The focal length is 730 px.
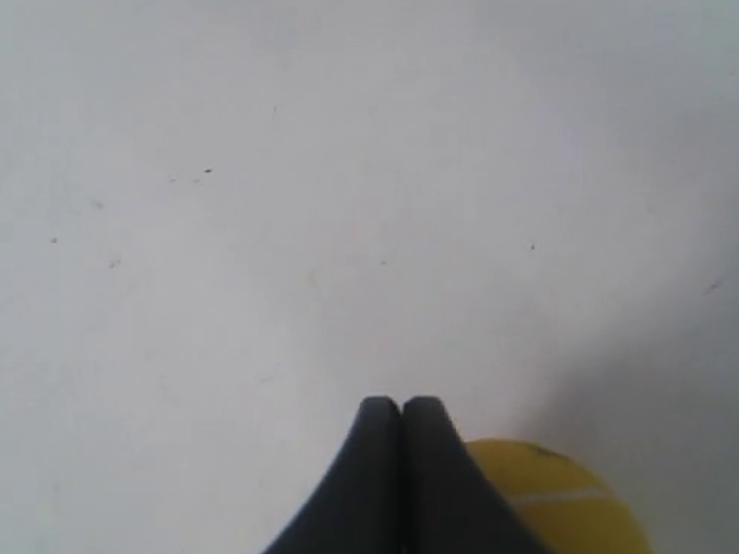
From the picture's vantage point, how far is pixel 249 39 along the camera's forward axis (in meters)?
0.224

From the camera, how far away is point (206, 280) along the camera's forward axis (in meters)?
0.207

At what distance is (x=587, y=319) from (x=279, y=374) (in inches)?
3.16

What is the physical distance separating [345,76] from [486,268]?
72mm

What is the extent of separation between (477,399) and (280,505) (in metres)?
0.056

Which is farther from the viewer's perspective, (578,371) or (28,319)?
(28,319)

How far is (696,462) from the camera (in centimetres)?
16.3

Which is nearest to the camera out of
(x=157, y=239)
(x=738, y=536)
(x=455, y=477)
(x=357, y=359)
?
(x=455, y=477)

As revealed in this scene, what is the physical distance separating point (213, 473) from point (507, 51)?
0.138 m

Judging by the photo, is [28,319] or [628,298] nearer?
[628,298]

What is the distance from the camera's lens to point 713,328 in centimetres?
16.9

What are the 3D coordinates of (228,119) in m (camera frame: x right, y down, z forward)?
(-0.042, -0.047, 0.219)

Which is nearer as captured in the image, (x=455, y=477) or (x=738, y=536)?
(x=455, y=477)

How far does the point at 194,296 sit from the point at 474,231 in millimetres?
80

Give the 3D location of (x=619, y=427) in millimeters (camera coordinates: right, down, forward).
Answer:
(58, 35, 169)

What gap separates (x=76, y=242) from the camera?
0.222 meters

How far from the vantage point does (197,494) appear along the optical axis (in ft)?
0.630

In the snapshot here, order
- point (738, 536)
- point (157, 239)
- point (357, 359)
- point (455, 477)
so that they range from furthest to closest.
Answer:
point (157, 239)
point (357, 359)
point (738, 536)
point (455, 477)

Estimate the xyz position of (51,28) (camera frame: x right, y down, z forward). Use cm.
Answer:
(-10.6, -8.3, 24.6)

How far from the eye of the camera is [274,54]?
0.221 metres

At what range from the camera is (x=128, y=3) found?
0.788 feet

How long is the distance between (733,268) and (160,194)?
15.7cm

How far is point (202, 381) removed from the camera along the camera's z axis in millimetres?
200
